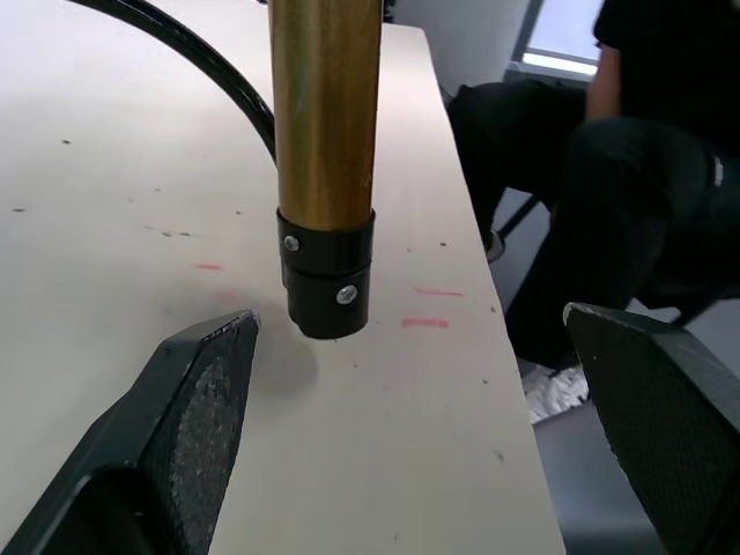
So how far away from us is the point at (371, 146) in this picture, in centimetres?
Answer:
~11.8 cm
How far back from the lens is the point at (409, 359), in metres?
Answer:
~0.164 m
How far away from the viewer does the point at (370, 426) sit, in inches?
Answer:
~5.5 in
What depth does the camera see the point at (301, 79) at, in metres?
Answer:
~0.104 m
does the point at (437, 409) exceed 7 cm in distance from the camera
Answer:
yes
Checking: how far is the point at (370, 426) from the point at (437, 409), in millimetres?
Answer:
~24 mm
